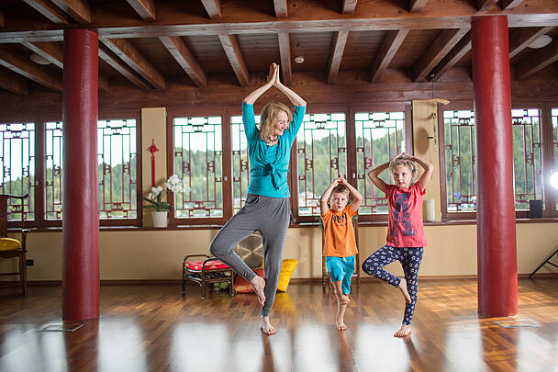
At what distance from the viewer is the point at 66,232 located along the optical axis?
13.3 feet

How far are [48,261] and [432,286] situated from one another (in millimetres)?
5046

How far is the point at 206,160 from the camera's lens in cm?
632

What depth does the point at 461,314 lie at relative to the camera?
3.99 metres

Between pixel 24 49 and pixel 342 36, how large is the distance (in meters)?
3.66

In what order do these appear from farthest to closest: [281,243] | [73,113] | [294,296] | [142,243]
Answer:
[142,243], [294,296], [73,113], [281,243]

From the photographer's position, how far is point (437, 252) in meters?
5.87

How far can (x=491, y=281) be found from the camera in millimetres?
3941

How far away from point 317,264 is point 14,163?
4.60 metres

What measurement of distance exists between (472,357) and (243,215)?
5.65 feet

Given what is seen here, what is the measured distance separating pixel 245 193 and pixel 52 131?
2.95 metres

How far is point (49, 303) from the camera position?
4.87 m

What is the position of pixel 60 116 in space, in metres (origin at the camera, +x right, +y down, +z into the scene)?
(-3.13, -1.00, 6.45)

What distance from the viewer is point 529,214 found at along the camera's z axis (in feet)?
19.9

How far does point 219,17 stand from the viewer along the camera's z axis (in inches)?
163

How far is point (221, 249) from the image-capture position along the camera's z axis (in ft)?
10.1

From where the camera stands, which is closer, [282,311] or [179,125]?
[282,311]

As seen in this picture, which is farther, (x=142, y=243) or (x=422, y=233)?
(x=142, y=243)

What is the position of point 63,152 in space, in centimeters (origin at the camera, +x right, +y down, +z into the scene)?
(-195, -31, 409)

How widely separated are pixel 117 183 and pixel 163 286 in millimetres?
1638

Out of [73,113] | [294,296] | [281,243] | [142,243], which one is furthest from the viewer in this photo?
[142,243]

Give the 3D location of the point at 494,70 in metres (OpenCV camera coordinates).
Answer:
(1.92, -1.03, 4.03)

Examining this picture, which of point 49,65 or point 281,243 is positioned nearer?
point 281,243
